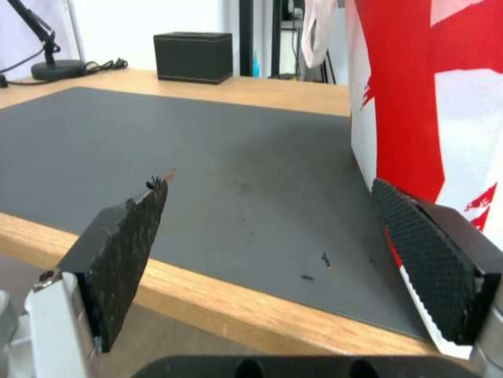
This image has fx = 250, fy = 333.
How much does the black rectangular box at 187,56 measure along its longest side? Measure in cm.
22.5 cm
